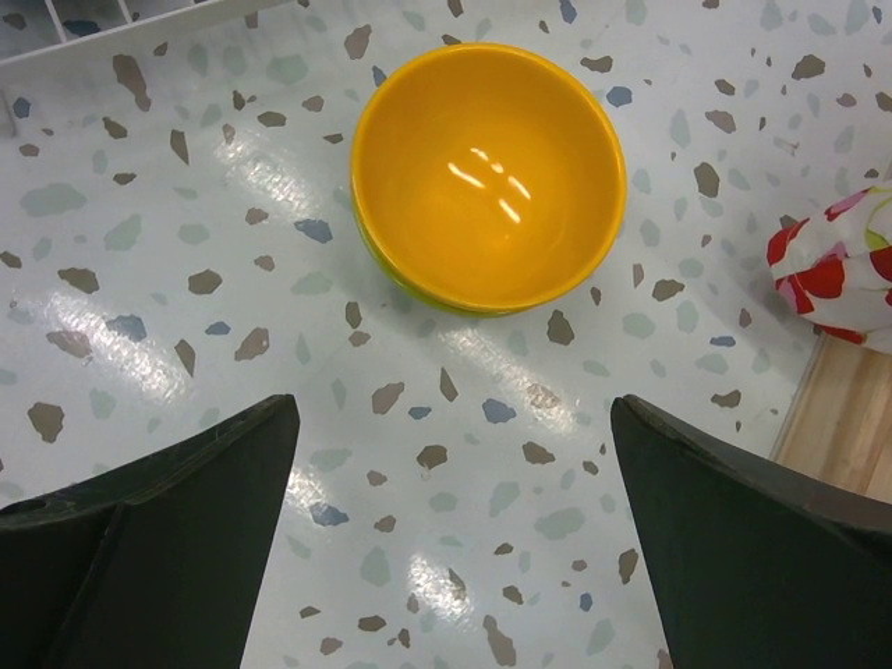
the yellow-orange bowl seen at (488, 170) aperture needed (millimeters)	109
the yellow-orange bowl seen at (488, 170) z distance from camera (millimeters)	261
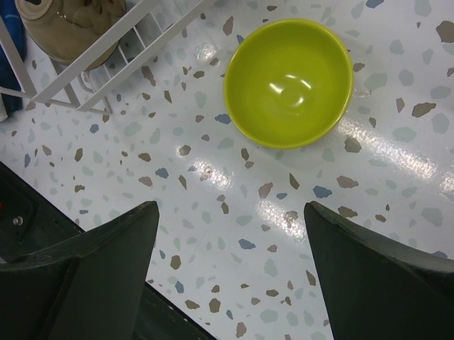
the lime green bowl seen at (289, 81) aperture needed (millimeters)	110
the lime green bowl seen at (289, 81) z distance from camera (millimeters)	273
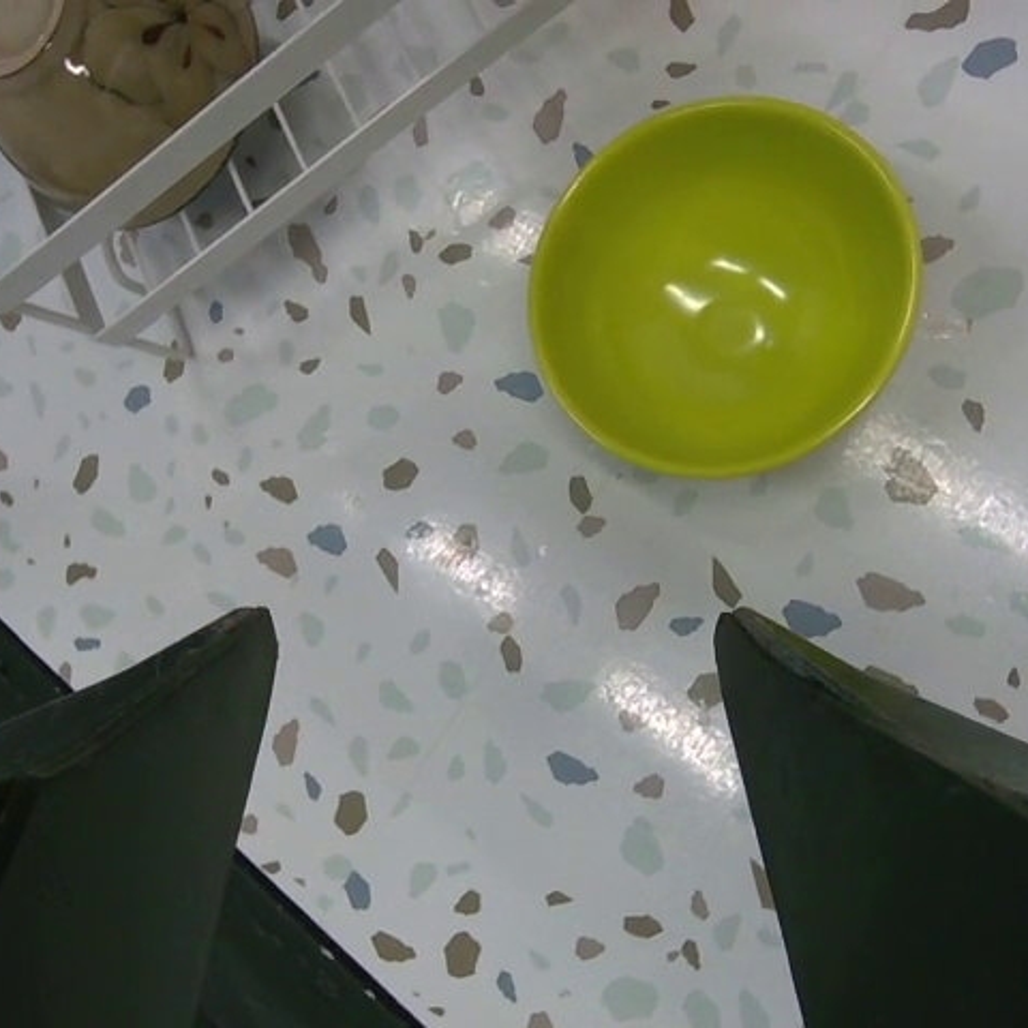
the dish rack seen at (407, 54) z distance from camera (millimeters)	343
